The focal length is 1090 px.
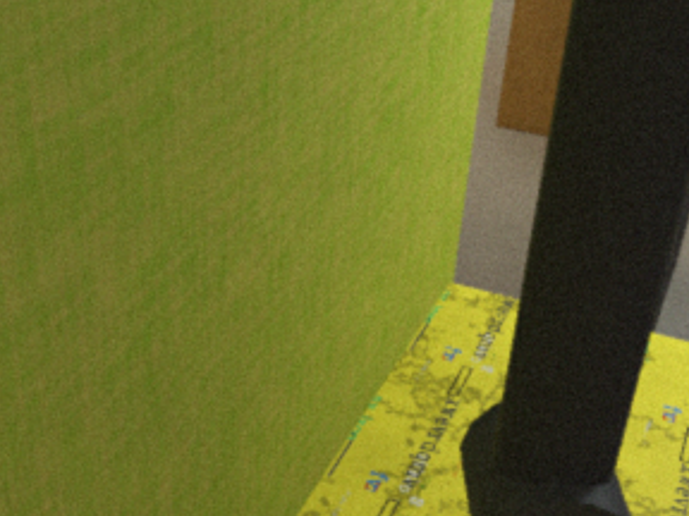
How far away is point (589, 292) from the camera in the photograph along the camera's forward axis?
1.306 feet

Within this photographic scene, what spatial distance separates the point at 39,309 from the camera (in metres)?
0.357

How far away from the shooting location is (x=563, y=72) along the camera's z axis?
0.382m

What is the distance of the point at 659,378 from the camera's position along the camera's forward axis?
0.862 metres

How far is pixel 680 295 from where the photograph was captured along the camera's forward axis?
2.366 m

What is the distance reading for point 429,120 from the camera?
2.528 feet

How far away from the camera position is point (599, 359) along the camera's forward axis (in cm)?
41.1

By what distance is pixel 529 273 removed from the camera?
41.6cm

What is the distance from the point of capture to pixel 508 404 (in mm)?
445
